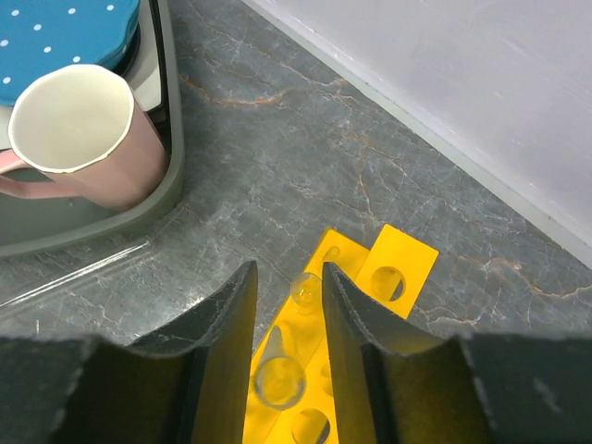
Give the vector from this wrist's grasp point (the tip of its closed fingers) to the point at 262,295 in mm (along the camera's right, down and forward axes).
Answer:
(-26, 42, 165)

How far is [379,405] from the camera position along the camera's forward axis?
0.06 meters

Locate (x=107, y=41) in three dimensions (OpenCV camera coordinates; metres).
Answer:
(-0.167, -0.163, 0.320)

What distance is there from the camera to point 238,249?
326 millimetres

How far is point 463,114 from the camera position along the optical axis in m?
0.33

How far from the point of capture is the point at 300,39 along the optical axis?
1.286 feet

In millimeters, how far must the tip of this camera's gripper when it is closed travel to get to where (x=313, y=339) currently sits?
158

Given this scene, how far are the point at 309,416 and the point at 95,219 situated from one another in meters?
0.26

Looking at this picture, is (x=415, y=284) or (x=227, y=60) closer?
(x=415, y=284)

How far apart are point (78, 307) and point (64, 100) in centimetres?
17.3

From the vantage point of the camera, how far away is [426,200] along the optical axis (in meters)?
0.34

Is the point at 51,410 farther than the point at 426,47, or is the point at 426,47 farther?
the point at 426,47

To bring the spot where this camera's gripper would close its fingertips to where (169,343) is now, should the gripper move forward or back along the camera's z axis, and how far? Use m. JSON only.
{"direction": "back", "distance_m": 0.079}

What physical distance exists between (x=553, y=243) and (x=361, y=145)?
0.20 metres

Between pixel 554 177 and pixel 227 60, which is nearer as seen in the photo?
pixel 554 177

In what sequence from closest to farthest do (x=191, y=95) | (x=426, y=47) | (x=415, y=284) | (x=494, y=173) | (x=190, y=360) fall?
(x=190, y=360)
(x=415, y=284)
(x=426, y=47)
(x=494, y=173)
(x=191, y=95)

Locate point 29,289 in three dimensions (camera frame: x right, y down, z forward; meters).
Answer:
(-0.236, 0.059, 0.319)

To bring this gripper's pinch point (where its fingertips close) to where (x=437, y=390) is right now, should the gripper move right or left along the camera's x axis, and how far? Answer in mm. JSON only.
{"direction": "right", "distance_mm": 18}

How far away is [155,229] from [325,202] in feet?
0.52

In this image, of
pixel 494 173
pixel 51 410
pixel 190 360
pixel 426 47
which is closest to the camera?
pixel 51 410

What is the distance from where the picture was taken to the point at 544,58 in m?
0.25

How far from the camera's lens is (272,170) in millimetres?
348

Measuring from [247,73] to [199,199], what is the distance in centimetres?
14.7

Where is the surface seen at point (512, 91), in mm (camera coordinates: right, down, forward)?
(171, -103, 280)

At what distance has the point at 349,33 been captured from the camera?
14.11 inches

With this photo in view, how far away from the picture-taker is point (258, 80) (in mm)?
378

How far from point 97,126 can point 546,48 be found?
0.33 m
